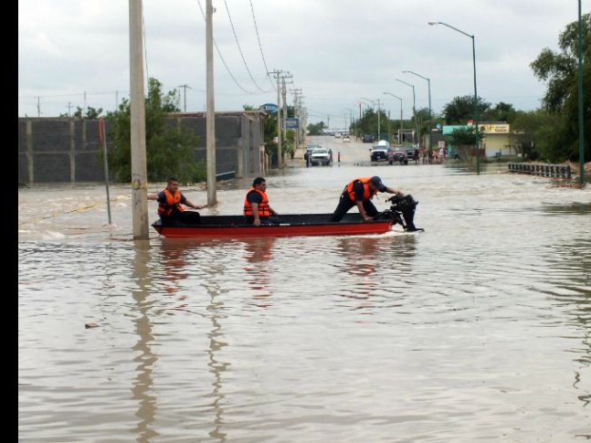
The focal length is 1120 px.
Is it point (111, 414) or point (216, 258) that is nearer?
point (111, 414)

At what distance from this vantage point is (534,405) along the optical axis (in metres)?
7.72

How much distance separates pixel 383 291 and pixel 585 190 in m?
32.7

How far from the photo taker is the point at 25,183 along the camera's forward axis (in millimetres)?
74480

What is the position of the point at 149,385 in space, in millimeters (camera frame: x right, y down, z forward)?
(-1127, 1268, 8675)

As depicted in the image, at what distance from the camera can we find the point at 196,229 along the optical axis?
23.2 meters

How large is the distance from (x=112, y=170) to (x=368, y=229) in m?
40.1

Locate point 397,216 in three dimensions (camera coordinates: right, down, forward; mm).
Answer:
(2211, -99, 24234)

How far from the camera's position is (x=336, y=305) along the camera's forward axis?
1322cm

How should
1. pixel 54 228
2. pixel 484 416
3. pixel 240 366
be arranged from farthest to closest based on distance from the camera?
pixel 54 228, pixel 240 366, pixel 484 416

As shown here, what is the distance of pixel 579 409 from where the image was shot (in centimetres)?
756

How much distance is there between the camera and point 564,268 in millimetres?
16969

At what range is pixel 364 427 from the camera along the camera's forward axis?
717 centimetres

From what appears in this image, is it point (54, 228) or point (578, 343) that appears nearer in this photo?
point (578, 343)

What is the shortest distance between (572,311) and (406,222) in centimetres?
1231

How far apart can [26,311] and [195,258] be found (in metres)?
6.82

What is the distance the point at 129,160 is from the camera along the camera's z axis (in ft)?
197

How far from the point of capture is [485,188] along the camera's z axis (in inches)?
1951

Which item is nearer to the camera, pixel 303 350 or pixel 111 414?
pixel 111 414

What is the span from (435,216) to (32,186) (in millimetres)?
43730

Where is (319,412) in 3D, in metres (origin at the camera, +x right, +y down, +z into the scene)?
(0.16, 1.30, 7.63)

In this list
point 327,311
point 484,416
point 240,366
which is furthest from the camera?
point 327,311

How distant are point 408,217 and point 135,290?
33.3 ft
